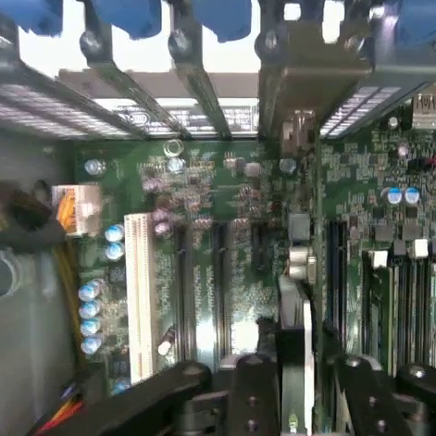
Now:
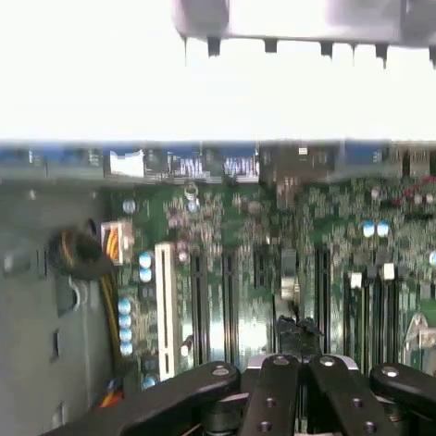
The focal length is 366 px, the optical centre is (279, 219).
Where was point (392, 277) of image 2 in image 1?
[425, 254]
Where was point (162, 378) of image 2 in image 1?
[133, 382]
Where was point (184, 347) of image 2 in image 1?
[164, 344]
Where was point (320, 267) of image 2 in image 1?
[334, 244]
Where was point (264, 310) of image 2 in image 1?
[264, 297]
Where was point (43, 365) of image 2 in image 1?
out of view
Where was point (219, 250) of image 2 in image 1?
[208, 222]
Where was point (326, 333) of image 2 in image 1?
[341, 325]
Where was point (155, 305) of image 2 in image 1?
[126, 291]
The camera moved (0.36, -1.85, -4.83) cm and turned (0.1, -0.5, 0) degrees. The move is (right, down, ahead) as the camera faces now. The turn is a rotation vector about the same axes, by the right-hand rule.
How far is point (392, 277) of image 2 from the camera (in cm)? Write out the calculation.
In image 1: (425, 254)
Lens distortion: small
With the camera's turn undone = (425, 254) rotated by (-0.1, 0.5, 0) degrees = (429, 255)
Shift in x = 429 - 392 = 37 px
Pixels from centre = 429 - 279 = 150 px
Depth = (focal length * move right - pixels from centre * move ahead) / shift = (366 * 0.36 - 150 * (-4.83)) / 37 = (131.76 - (-724.5)) / 37 = 856.26 / 37 = 23.1 cm
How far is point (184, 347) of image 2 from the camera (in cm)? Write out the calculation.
In image 1: (164, 344)
Lens distortion: small
With the camera's turn undone = (164, 344) rotated by (-0.1, 0.5, 0) degrees = (167, 344)
Shift in x = 167 - 184 = -17 px
Pixels from centre = 167 - 279 = -112 px
Depth = (focal length * move right - pixels from centre * move ahead) / shift = (366 * 0.36 - (-112) * (-4.83)) / (-17) = (131.76 - 540.96) / (-17) = -409.2 / (-17) = 24.1 cm
